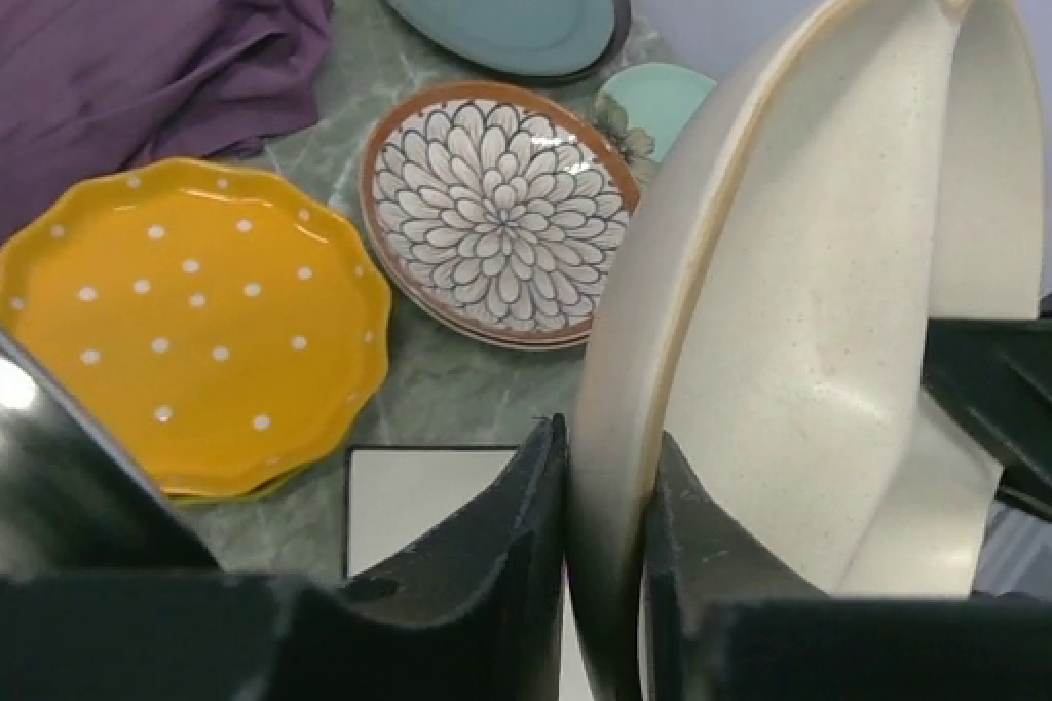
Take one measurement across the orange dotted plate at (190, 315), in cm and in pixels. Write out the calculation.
True size ≈ 19.8 cm
Edge pixels: (85, 181), (340, 443)
Apparent size = √((340 − 85)² + (443 − 181)²) = 366 px
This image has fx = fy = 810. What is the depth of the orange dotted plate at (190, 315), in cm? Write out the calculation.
Distance from the camera = focal length × true size / apparent size = 810 × 19.8 / 366 = 43.8 cm
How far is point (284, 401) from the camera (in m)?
0.45
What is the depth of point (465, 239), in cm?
55.2
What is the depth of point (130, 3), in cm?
47.4
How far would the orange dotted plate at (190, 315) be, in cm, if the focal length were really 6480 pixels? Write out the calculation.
Distance from the camera = focal length × true size / apparent size = 6480 × 19.8 / 366 = 350.6 cm
